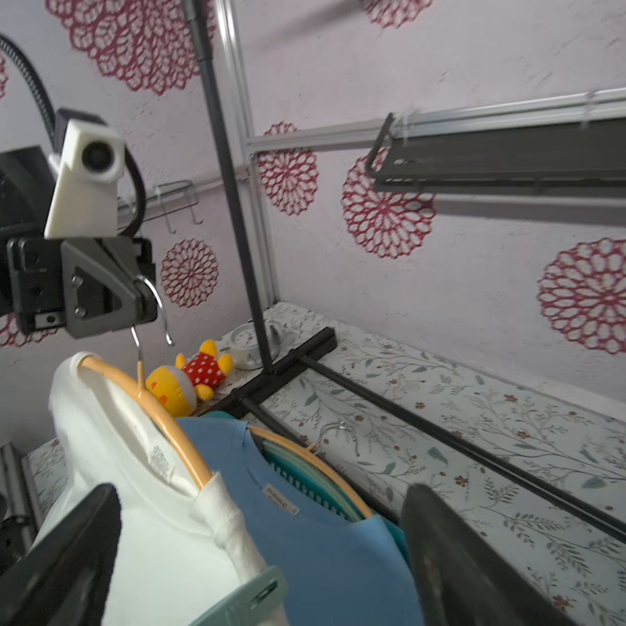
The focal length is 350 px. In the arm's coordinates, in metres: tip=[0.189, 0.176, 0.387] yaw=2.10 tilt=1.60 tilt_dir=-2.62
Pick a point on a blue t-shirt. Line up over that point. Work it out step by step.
Blue t-shirt: pixel (341, 564)
Where the gripper would land: below the picture
Gap right in the picture: about 0.020 m
Gap up in the picture: about 0.130 m
Picture right, in the arm's axes = (cos(yaw), sin(yaw)) = (cos(2.10), sin(2.10)) = (-0.505, 0.863)
Picture up, in the arm's axes = (-sin(yaw), cos(yaw)) = (-0.863, -0.505)
Move = gap right * picture right + gap up * picture up = 0.020 * (-0.505, 0.863) + 0.130 * (-0.863, -0.505) = (-0.122, -0.048) m
Goal = tip + move = (0.189, 0.176) + (-0.122, -0.048) = (0.067, 0.128) m
Length of the move = sqrt((-0.122)^2 + (-0.048)^2) = 0.131 m
Lined up already (within 0.02 m)? 0.131 >= 0.02, so no
